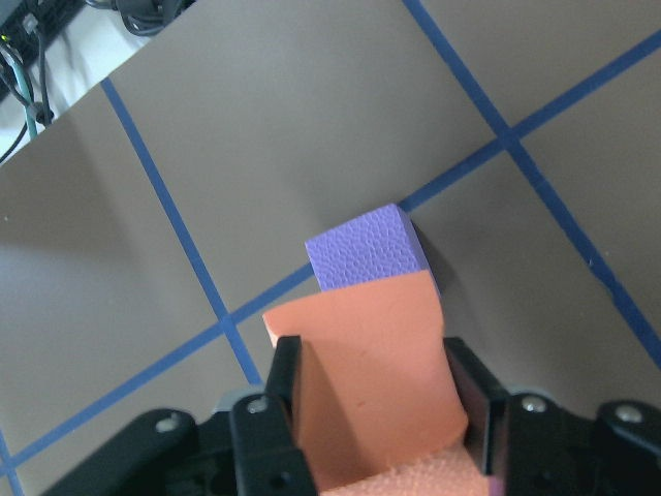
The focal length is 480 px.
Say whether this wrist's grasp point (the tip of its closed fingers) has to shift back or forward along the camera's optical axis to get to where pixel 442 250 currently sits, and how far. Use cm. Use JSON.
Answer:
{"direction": "forward", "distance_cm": 16.9}

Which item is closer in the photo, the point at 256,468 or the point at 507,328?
the point at 256,468

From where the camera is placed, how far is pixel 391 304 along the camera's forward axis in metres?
0.154

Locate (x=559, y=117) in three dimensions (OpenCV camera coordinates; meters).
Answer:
(0.144, -0.084, 0.315)

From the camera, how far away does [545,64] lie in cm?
32.1

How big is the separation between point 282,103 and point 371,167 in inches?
3.49

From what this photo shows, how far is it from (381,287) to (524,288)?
7.34 inches

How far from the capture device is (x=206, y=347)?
1.211ft

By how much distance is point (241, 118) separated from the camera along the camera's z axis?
38.0cm

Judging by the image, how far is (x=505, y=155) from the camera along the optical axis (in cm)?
32.2

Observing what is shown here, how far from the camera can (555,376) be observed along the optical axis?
0.989 ft

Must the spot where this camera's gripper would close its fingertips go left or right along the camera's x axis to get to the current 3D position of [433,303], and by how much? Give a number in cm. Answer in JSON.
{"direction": "right", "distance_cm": 1.8}

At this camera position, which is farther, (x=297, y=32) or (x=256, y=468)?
(x=297, y=32)

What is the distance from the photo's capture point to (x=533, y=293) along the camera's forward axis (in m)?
0.310

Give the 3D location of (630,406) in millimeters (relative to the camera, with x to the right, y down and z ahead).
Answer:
(65, 36, 106)

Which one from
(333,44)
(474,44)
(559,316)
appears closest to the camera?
(559,316)

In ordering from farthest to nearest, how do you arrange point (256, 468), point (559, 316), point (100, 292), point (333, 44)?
point (100, 292) → point (333, 44) → point (559, 316) → point (256, 468)

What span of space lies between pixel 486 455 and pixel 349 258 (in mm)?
173

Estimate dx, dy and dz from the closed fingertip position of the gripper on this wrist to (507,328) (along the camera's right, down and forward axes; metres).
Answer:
(0.097, 0.014, 0.153)

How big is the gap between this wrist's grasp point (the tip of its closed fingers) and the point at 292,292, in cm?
20.0

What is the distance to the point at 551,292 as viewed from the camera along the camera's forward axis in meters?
0.307

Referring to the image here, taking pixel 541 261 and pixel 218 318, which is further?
pixel 218 318

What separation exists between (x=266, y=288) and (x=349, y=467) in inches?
9.56

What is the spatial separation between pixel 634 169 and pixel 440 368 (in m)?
0.239

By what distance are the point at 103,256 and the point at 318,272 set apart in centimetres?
22.0

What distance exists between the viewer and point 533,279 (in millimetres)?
310

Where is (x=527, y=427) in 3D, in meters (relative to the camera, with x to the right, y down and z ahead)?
(0.039, 0.038, 0.101)
